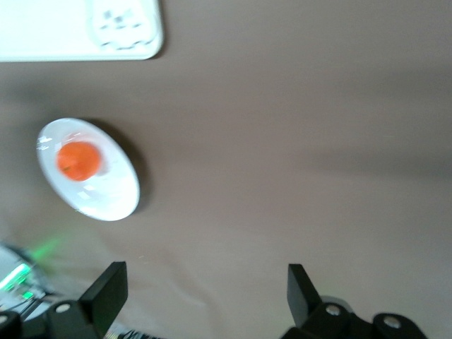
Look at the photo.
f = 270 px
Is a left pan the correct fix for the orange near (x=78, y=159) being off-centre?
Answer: Yes
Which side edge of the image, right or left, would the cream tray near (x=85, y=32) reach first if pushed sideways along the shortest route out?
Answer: Left
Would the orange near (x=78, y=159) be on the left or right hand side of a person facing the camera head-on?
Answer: Right
